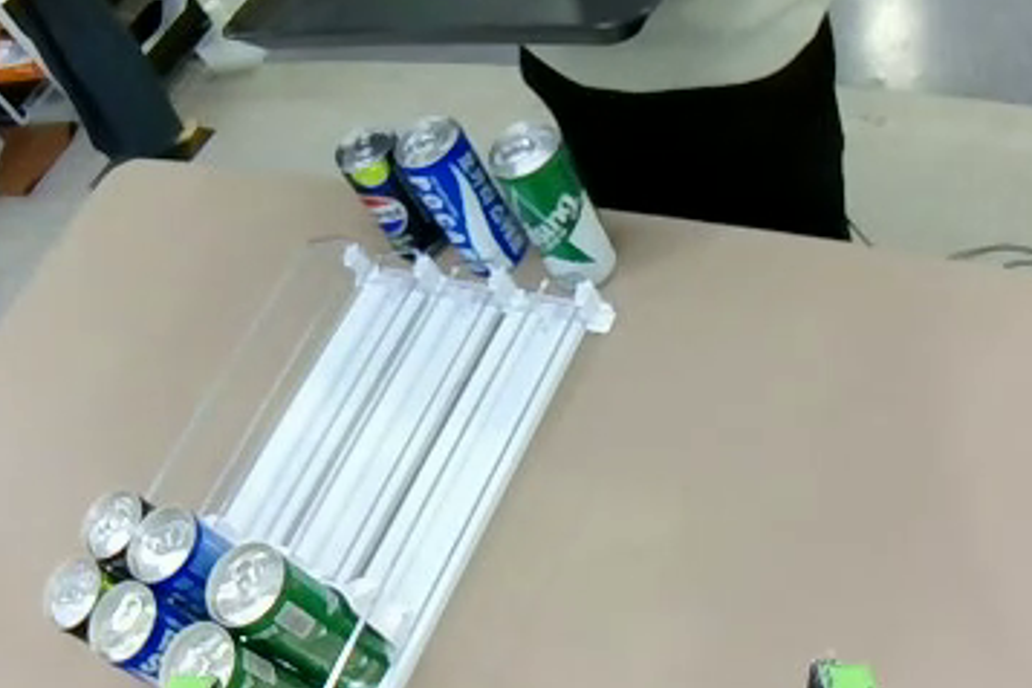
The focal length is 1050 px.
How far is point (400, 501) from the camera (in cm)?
72.6
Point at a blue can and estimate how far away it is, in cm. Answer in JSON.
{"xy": [177, 550], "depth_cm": 59.1}
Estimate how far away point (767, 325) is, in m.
0.70
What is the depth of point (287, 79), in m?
2.88
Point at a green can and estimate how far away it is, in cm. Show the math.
Pixel: (281, 611)
Edges: (274, 657), (323, 585)
Size in the image = √((323 − 274)² + (657 − 585)²) = 87 px
Actual size ≈ 5.0 cm
Depth = focal length × actual size ÷ size in the image = 1050 × 5.0 ÷ 87 = 60.3 cm
